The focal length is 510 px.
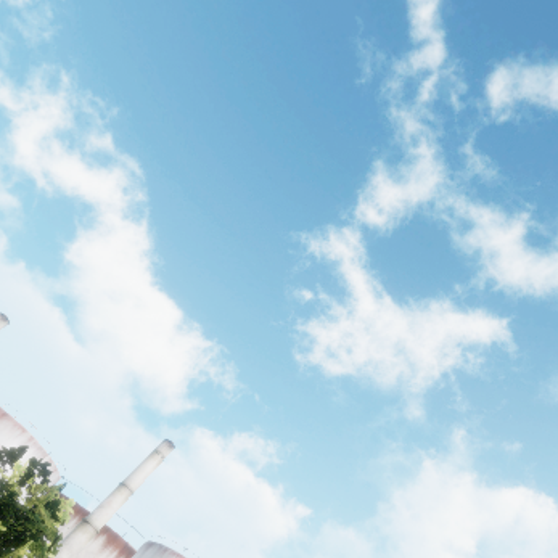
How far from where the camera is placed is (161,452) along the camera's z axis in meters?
52.6

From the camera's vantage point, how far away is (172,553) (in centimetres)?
4690

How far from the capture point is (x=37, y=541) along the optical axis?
77.3ft

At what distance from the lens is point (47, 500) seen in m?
23.0

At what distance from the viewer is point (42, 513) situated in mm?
23292

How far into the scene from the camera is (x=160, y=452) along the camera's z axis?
52524 millimetres

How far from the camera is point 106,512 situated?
47002 mm

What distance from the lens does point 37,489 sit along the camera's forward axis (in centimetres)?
2414

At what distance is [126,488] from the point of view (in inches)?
1931
